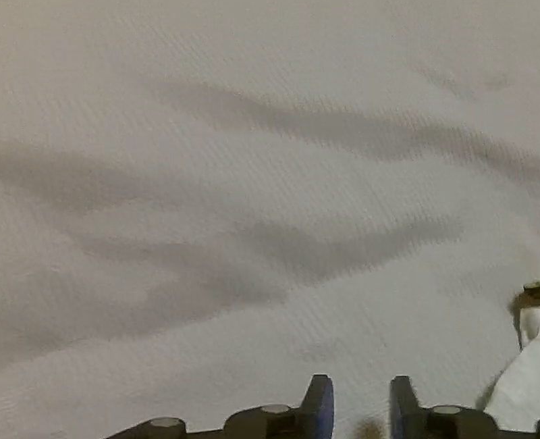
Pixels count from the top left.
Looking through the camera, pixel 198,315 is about 18.0 cm away.
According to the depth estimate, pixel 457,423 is 9.2 cm from the camera.
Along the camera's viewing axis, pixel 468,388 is 17.8 cm out.
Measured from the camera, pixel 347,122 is 24.1 cm away.
